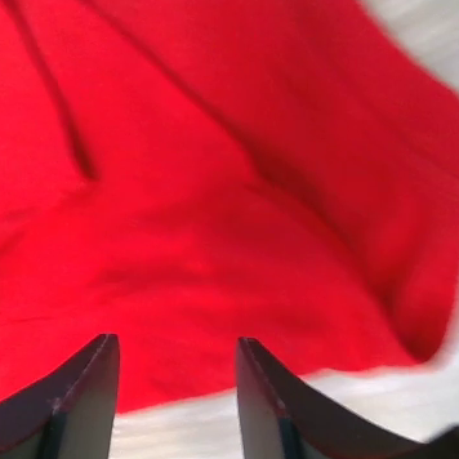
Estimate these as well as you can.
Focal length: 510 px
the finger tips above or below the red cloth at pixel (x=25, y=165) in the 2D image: below
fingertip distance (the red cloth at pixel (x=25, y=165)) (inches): 5
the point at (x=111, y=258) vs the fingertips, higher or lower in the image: higher
